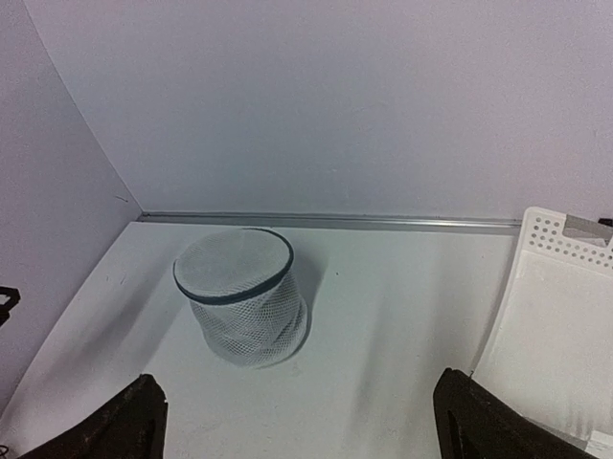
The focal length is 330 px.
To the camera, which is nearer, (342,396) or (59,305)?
(342,396)

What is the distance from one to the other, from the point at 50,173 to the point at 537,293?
0.994 meters

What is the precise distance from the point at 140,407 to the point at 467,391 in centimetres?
9.4

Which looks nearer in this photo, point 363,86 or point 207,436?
point 207,436

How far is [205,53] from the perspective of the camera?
0.482 metres

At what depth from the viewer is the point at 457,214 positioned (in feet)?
1.798

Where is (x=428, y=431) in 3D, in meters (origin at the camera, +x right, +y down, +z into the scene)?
(0.147, 0.232, 0.312)

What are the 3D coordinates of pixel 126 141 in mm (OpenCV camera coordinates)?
(-418, -216, 699)

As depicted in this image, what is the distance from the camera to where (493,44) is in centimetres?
33.3

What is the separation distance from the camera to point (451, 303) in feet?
1.390

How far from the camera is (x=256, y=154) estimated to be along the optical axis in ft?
2.001

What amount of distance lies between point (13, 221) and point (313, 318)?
2.239 feet

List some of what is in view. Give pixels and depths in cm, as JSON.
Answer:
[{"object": "white slotted plastic basket", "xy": [532, 277], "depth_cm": 40.1}]

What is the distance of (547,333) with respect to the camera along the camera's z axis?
337 millimetres

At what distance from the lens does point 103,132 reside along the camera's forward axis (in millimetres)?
702

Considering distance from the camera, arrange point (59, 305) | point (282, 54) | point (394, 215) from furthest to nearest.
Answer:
point (59, 305) → point (394, 215) → point (282, 54)

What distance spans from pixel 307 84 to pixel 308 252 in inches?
11.19

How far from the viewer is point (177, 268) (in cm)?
40.8
